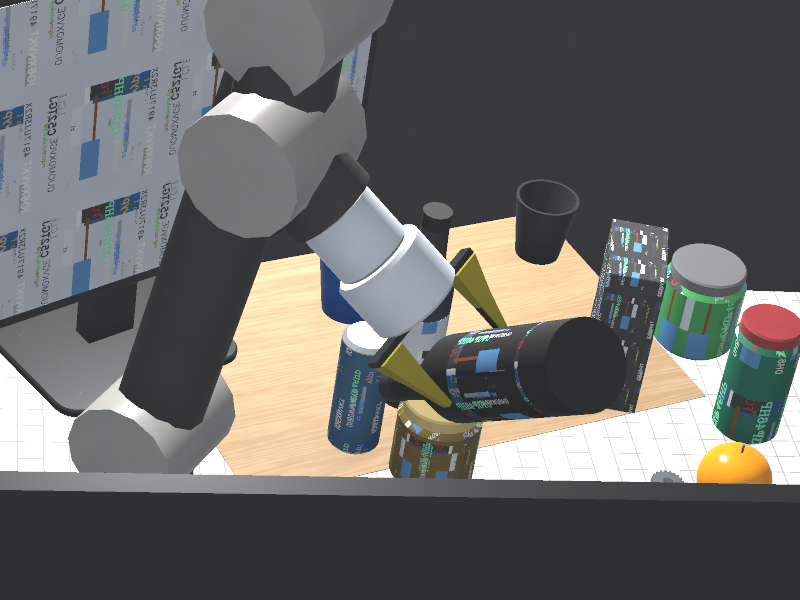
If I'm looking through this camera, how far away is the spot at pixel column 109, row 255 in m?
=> 2.39 m
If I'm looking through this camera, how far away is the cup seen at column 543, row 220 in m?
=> 2.65 m
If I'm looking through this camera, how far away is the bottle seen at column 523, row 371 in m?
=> 1.84 m
